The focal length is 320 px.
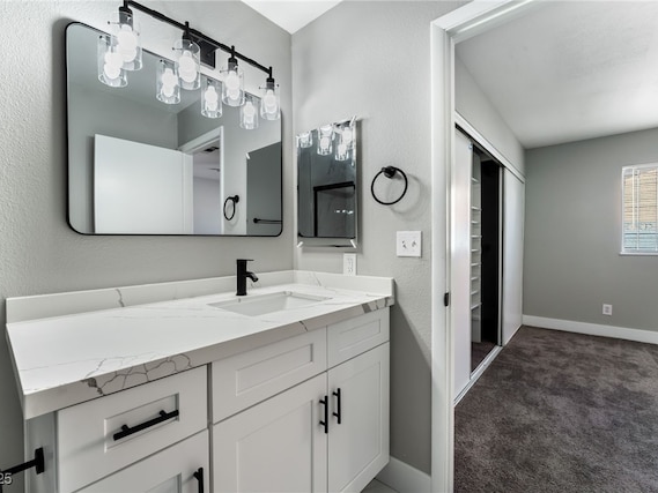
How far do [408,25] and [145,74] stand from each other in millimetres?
1173

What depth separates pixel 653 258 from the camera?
3.69 meters

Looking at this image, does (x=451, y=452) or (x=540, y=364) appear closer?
(x=451, y=452)

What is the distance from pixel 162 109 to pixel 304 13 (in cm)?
101

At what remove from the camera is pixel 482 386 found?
258 cm

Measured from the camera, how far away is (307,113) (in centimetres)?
187

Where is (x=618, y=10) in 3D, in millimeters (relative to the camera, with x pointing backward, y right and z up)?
(-1807, 1565, 1281)

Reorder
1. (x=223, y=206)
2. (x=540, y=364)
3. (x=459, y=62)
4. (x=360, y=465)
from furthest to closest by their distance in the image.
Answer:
1. (x=540, y=364)
2. (x=459, y=62)
3. (x=223, y=206)
4. (x=360, y=465)

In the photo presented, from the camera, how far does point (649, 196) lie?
3.80m

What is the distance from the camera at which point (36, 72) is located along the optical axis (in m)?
1.06

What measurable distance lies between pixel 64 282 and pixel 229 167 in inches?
33.5

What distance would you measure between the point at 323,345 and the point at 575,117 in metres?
3.69

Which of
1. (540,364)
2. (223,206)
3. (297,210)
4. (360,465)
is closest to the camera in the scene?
(360,465)

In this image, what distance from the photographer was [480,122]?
8.62 feet

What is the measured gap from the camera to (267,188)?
182 centimetres

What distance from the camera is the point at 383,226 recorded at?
61.9 inches

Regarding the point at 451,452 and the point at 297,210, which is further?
the point at 297,210

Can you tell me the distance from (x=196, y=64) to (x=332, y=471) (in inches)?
68.7

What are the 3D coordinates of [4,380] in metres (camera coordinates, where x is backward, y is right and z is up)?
(-0.99, -1.04, -0.43)

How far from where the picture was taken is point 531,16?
1.84 metres

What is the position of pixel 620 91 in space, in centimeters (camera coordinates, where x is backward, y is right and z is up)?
(-277, 241, 129)

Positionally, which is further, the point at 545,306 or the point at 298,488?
the point at 545,306

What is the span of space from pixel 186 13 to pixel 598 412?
3.38 m
